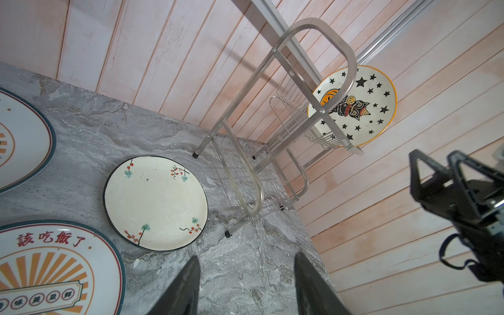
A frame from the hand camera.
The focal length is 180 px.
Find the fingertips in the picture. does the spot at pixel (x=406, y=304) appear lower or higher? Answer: Lower.
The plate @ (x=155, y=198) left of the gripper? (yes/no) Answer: Yes.
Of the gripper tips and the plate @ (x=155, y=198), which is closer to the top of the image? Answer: The plate @ (x=155, y=198).
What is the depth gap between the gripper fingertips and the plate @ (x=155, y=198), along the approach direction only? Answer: About 22.7 centimeters.
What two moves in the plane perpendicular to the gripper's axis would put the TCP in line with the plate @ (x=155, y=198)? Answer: Left 18.1 centimeters; down 13.2 centimeters.
